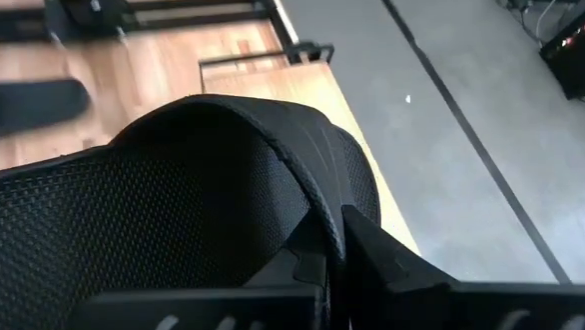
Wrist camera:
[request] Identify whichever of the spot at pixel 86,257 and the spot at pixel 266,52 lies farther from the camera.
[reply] The spot at pixel 266,52
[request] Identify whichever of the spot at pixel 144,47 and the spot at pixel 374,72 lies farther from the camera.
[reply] The spot at pixel 374,72
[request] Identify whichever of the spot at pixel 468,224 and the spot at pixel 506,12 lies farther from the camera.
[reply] The spot at pixel 506,12
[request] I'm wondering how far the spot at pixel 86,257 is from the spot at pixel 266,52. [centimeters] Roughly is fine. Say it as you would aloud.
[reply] Sixty-seven centimetres
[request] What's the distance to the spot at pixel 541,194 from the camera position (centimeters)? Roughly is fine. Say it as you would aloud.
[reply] One hundred eighty-three centimetres
